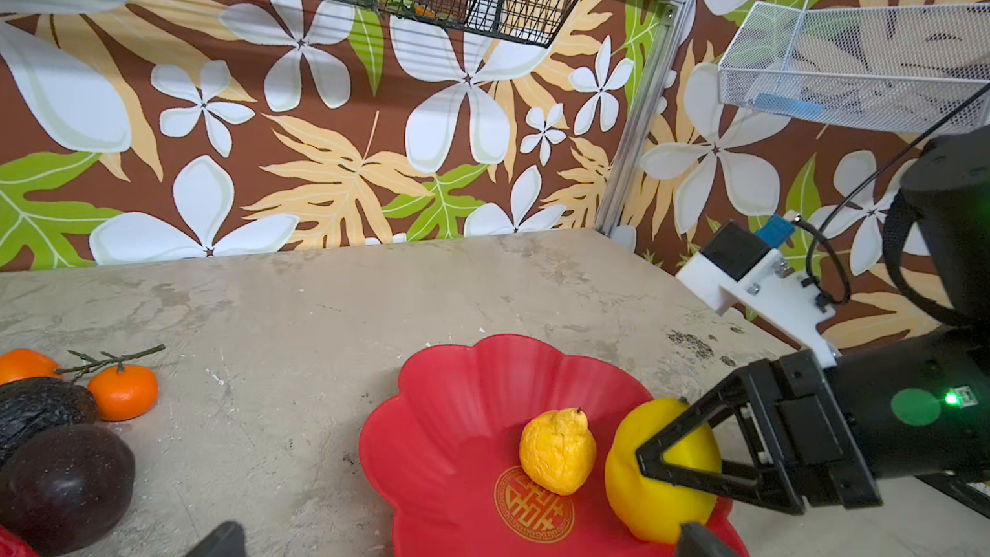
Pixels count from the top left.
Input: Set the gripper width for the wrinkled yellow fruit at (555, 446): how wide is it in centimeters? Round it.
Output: 6
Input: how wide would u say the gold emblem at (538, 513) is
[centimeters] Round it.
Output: 4
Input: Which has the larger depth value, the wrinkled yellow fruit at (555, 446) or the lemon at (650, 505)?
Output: wrinkled yellow fruit
